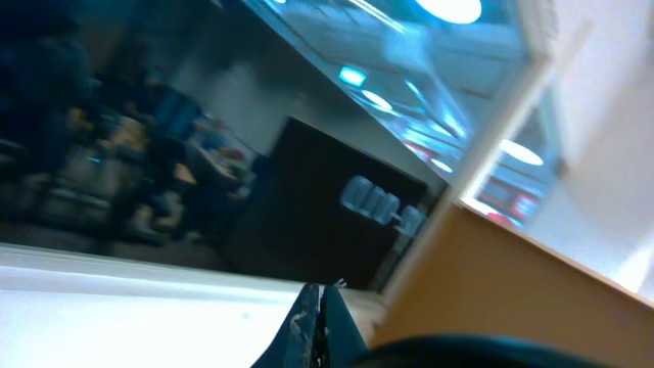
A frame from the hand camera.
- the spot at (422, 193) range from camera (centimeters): 102
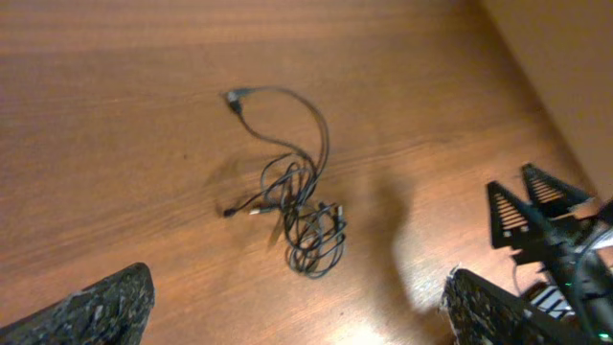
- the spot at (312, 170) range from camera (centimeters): 49
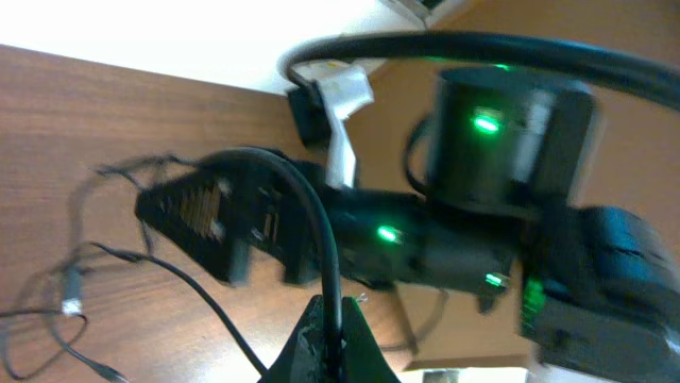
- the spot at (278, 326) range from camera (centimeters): 68
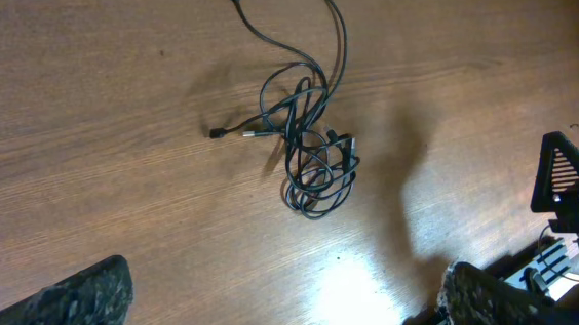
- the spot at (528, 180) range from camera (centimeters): 57
